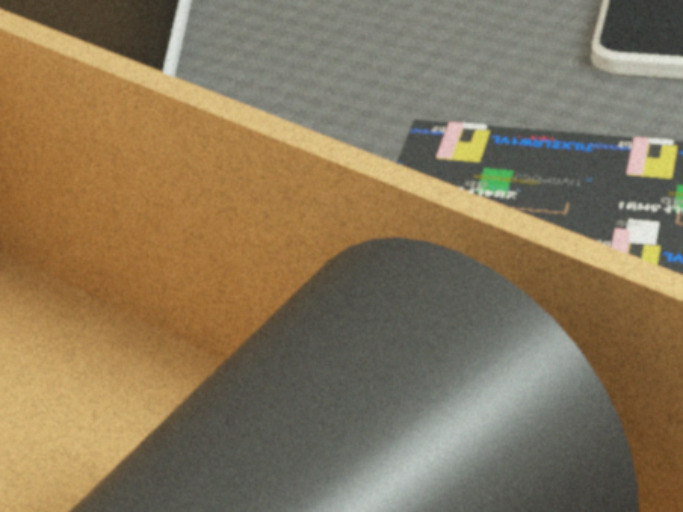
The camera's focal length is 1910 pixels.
Operator: Looking at this photo, is the cup at x=354, y=490 farther from the camera than the spot at pixel x=227, y=249? True or false?
Robot: false
Operator: Give the 3D distance separating the cup at x=354, y=490 and the spot at pixel x=82, y=471. (Unit: cm) Tell me briefly.
Robot: Approximately 13.9 cm.
Operator: Next: depth of the spot at pixel x=652, y=192 minus depth of the spot at pixel x=479, y=277. (Unit: cm) Answer in a sentence.
Robot: I'd say 14.3 cm.
Operator: The spot at pixel x=679, y=363 to the spot at pixel x=479, y=277, how far? (Unit: cm) Tell me briefly.
Robot: 5.1 cm or so.
